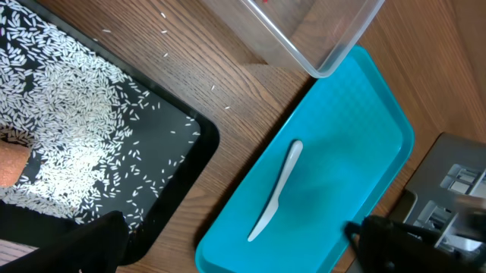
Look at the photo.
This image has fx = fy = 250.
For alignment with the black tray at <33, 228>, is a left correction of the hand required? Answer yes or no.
Yes

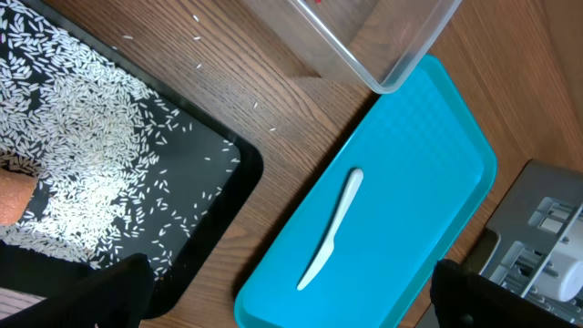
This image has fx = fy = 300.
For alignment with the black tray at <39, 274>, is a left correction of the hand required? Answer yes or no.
Yes

